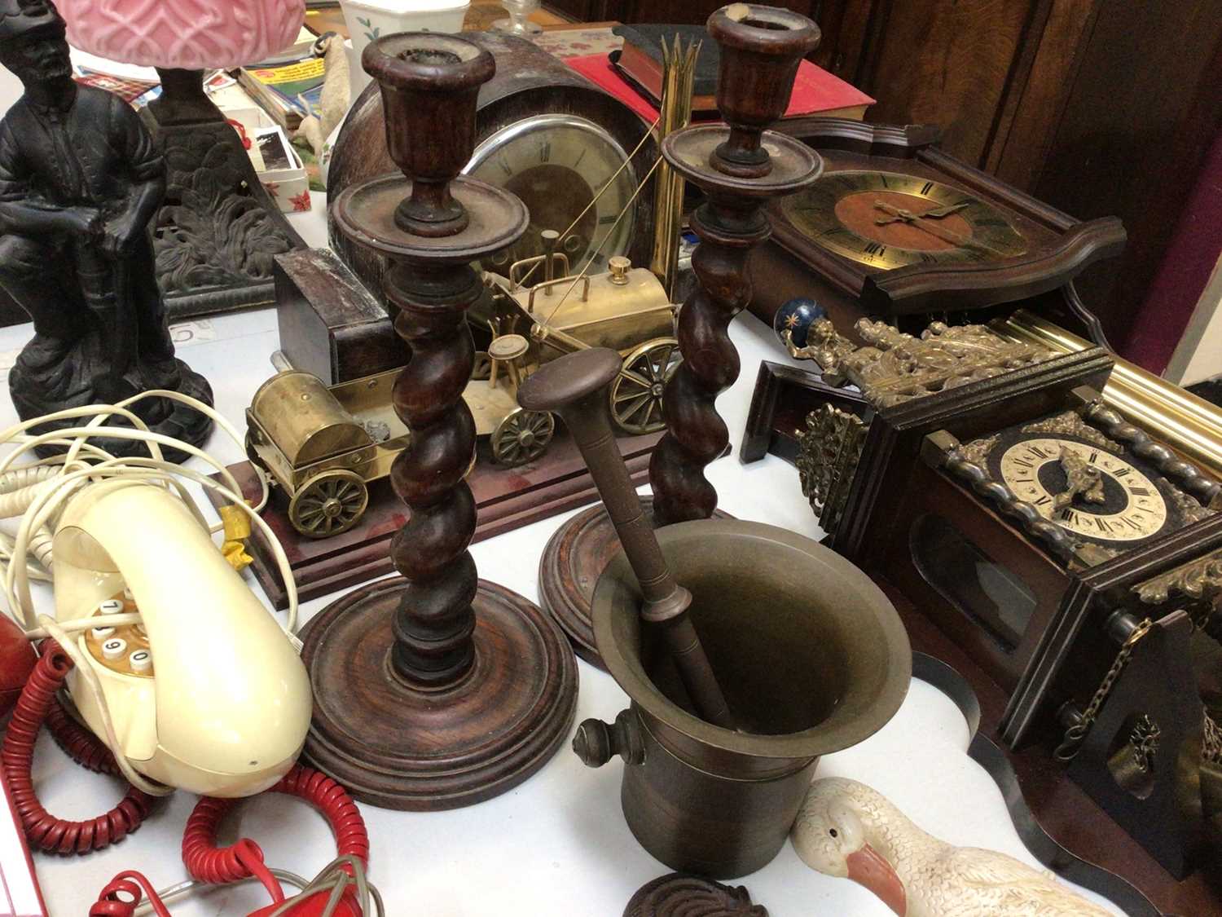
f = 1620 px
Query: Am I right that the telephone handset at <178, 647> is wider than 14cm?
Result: No
